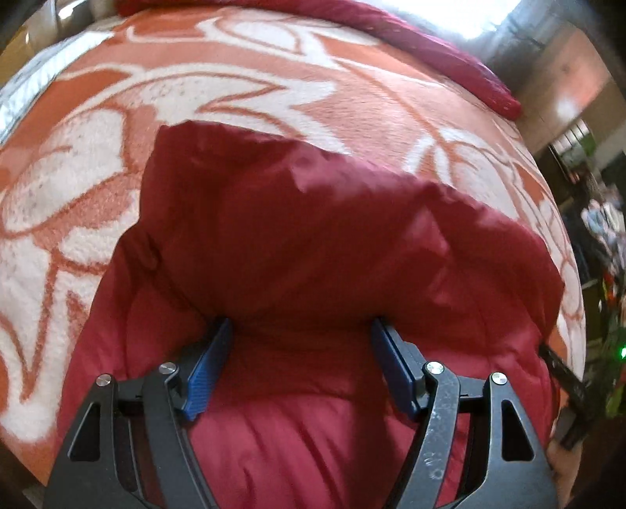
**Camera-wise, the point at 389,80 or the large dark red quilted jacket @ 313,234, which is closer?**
Going with the large dark red quilted jacket @ 313,234.

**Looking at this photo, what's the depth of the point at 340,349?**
Approximately 11.7 cm.

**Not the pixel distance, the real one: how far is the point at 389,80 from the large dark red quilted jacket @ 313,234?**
Around 45.4 cm.

